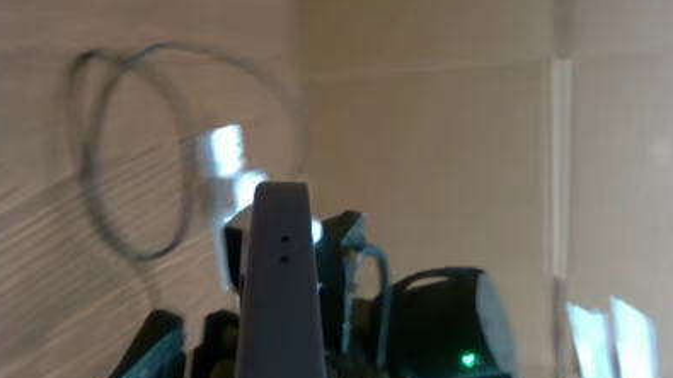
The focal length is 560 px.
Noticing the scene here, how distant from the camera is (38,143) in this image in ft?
1.350

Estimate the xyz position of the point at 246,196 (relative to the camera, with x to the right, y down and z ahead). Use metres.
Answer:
(-0.110, 0.009, 0.660)

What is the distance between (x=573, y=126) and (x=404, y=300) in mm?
726

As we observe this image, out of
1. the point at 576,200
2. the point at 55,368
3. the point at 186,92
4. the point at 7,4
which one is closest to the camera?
the point at 7,4

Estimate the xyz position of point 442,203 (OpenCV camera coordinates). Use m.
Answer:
(0.188, 0.026, 1.026)

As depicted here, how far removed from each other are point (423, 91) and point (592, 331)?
52.2 cm

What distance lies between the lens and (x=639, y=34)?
2.928 ft

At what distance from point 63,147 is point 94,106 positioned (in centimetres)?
5.7

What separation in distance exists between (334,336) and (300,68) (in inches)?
31.33

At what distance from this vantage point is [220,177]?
2.187 feet

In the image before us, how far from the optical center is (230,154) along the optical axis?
686mm

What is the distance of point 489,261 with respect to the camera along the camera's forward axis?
3.393 ft

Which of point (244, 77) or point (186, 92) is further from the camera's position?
point (244, 77)

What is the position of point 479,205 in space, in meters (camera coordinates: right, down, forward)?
(0.250, 0.029, 1.009)

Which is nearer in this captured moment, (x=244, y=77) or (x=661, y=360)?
(x=244, y=77)

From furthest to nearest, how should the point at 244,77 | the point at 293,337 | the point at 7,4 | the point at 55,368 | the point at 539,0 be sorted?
the point at 539,0
the point at 244,77
the point at 55,368
the point at 7,4
the point at 293,337

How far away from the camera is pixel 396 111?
100.1 centimetres

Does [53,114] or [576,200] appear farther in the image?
[576,200]

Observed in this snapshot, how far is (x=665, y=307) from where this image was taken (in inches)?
38.80

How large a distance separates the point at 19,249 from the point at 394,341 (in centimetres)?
28.1

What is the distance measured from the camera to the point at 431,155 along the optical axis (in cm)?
100.6

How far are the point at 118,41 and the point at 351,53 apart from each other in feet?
1.789

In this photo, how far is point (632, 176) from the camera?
943 mm
